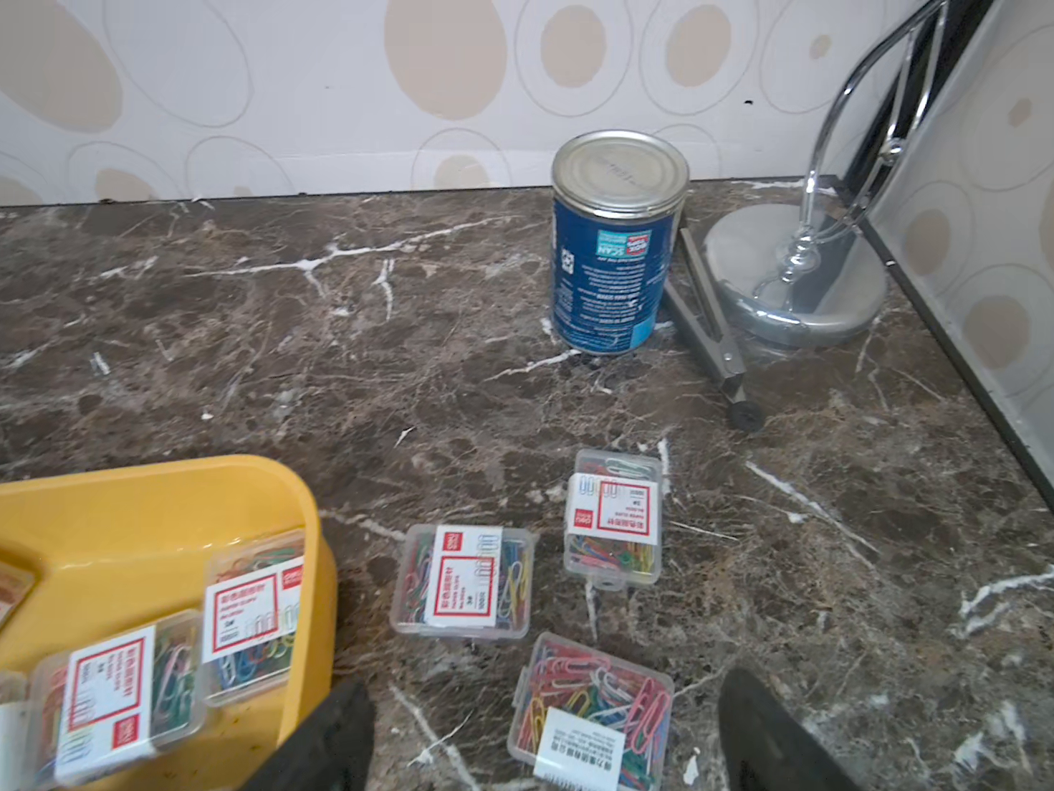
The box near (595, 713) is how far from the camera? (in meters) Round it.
0.22 m

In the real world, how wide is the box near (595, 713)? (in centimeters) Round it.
7 cm

